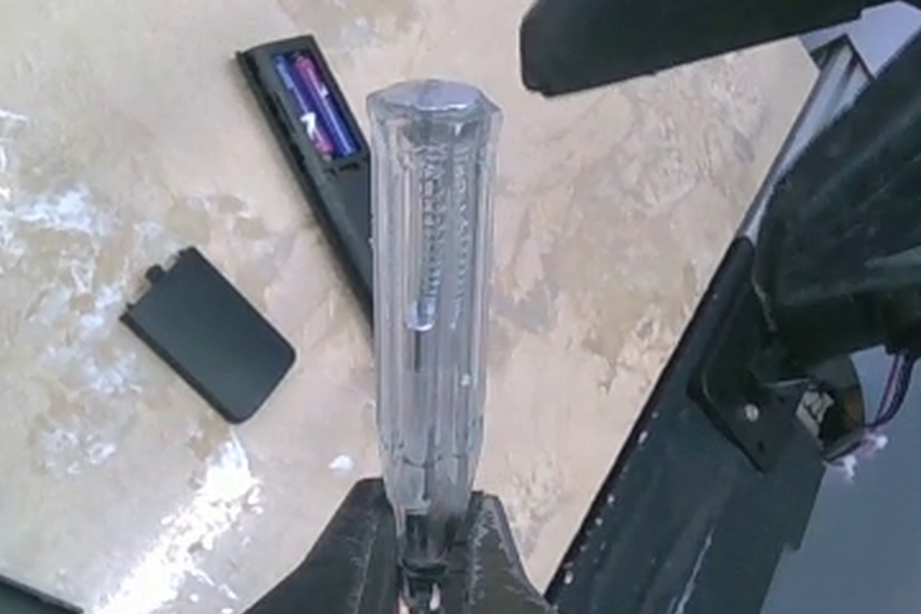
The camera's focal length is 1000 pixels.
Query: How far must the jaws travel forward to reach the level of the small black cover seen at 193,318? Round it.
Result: 6 inches
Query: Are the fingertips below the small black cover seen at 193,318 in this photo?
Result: Yes
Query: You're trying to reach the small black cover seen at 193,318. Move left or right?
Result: Left
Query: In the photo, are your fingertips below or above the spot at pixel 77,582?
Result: Above
